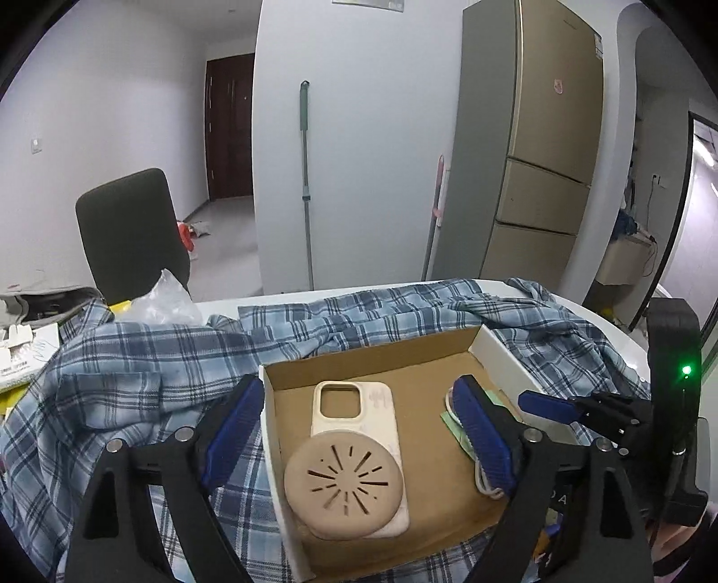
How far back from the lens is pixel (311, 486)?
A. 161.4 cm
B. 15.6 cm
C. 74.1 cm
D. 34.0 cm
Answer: B
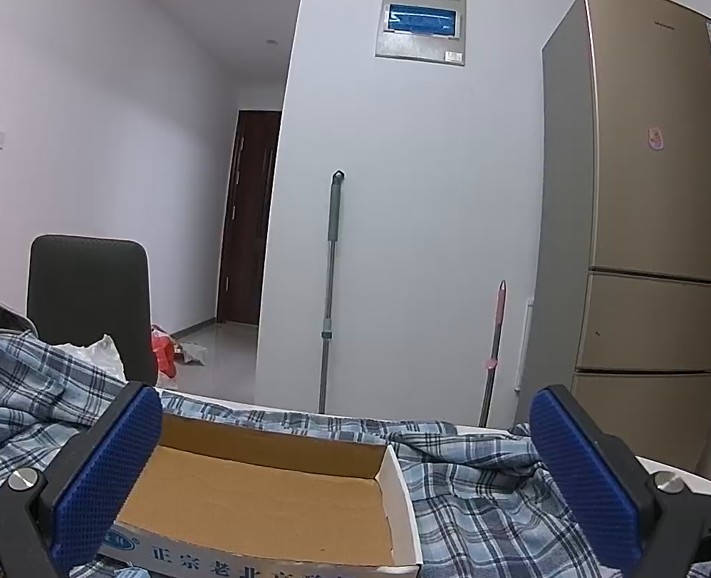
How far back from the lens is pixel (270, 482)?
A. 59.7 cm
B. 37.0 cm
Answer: B
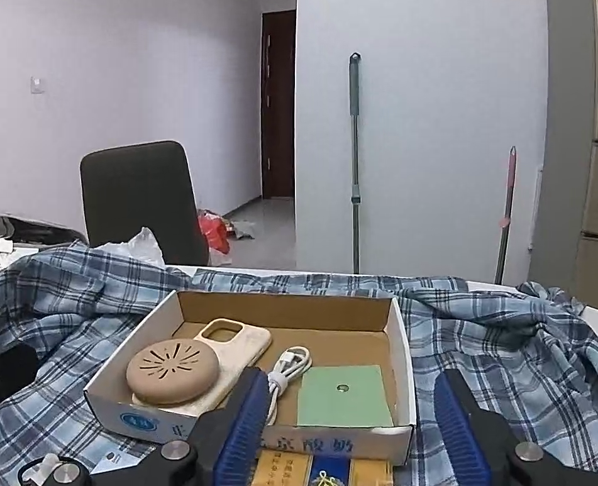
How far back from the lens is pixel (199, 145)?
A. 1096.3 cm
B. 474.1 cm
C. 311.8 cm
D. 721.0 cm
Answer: C
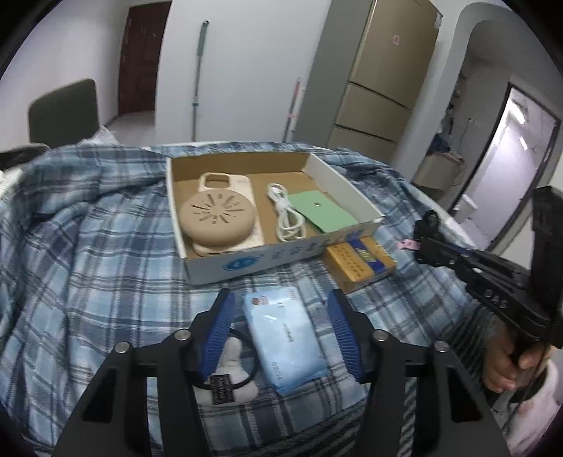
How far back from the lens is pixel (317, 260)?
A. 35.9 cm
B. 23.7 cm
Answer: B
